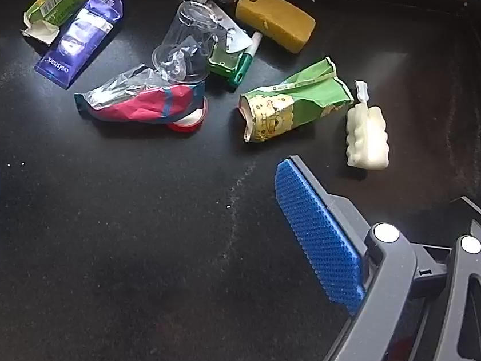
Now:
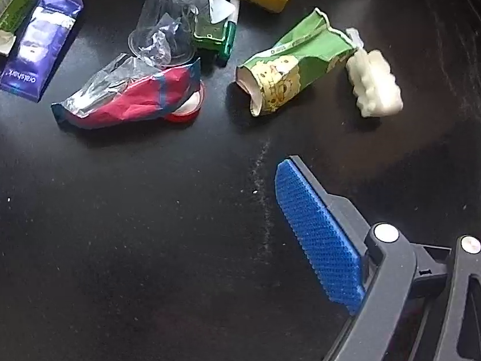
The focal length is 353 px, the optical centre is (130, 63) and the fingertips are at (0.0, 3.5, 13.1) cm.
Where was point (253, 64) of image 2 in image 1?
[252, 96]
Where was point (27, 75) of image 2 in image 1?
[62, 65]
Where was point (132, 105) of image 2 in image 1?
[139, 108]
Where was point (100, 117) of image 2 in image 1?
[113, 113]
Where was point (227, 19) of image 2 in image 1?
[243, 51]
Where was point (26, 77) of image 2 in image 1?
[61, 66]
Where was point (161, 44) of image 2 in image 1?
[179, 62]
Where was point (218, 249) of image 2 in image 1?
[183, 246]
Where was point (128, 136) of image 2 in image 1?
[136, 133]
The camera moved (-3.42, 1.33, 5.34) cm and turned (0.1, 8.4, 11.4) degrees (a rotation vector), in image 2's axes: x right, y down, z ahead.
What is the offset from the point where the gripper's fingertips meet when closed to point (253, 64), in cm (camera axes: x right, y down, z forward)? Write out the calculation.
Same point in image 1: (252, 96)
Lens distortion: small
Corrected for the turn = (252, 96) rotated by (-0.1, -8.4, -11.4) degrees = (201, 77)
Parallax in x = 201 - 253 = -52 px
Pixels from centre = 201 - 130 = 71 px
Depth = (focal length × move right - pixels from centre × move ahead) / parallax = (353 × (-3.42) - 71 × 5.34) / (-52) = (-1207.26 - 379.14) / (-52) = -1586.4 / (-52) = 30.5 cm
Right of the camera ≈ 11.1 cm
Down from the camera ≈ 0.1 cm
From the fingertips = (right, down, depth) - fingertips = (11.1, 0.1, 30.5) - (0.0, 3.5, 13.1) = (11.1, -3.4, 17.4) cm
Between the fingers? no
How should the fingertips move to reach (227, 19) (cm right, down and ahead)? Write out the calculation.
Same point in image 1: (243, 51)
Lens distortion: small
Corrected for the turn = (243, 51) rotated by (-0.1, -8.4, -11.4) degrees = (184, 36)
Parallax in x = 184 - 227 = -43 px
Pixels from centre = 184 - 130 = 54 px
Depth = (focal length × move right - pixels from centre × move ahead) / parallax = (353 × (-3.42) - 54 × 5.34) / (-43) = (-1207.26 - 288.36) / (-43) = -1495.62 / (-43) = 34.8 cm
Right of the camera ≈ 9.9 cm
Down from the camera ≈ -4.4 cm
From the fingertips = (right, down, depth) - fingertips = (9.9, -4.4, 34.8) - (0.0, 3.5, 13.1) = (9.9, -7.9, 21.7) cm
Between the fingers? no
